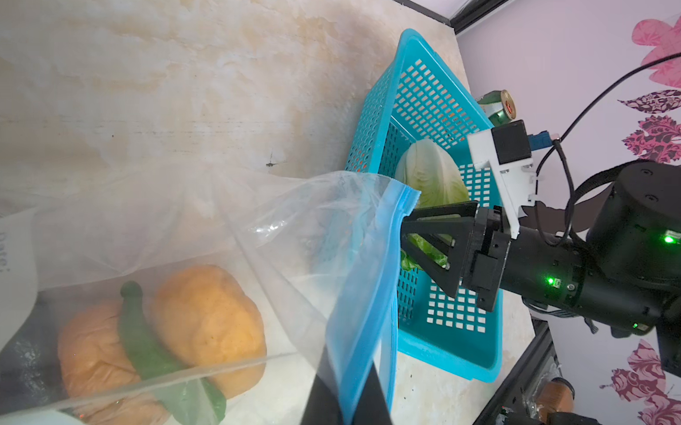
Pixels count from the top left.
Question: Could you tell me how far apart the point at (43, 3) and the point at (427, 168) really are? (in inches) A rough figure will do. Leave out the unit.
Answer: 15

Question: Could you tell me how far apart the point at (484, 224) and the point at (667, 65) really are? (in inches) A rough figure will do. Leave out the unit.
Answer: 23

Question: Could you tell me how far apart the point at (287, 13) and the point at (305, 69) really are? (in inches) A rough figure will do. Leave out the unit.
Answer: 3

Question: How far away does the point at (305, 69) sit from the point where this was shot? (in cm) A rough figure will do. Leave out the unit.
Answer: 38

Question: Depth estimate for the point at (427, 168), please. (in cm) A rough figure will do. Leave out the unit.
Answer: 36

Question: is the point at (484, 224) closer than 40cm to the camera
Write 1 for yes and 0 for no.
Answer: 1

